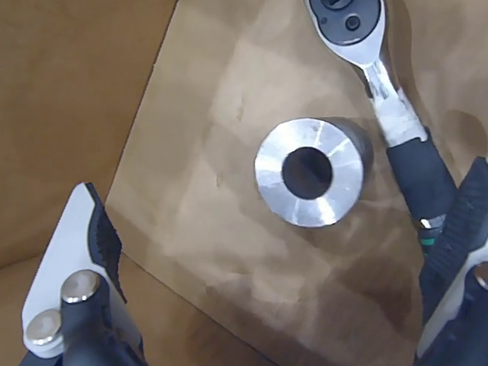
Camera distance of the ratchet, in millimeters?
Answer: Around 140 mm.
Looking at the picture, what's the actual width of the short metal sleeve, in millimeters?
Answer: Around 40 mm.
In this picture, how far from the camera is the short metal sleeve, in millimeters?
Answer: Around 135 mm.
